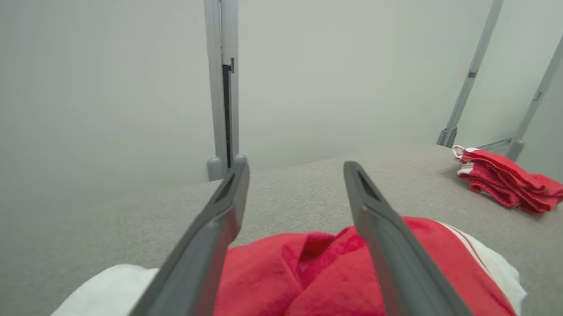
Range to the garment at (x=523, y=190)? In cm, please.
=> around 33.4 centimeters
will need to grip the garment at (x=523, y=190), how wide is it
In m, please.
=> around 0.063 meters
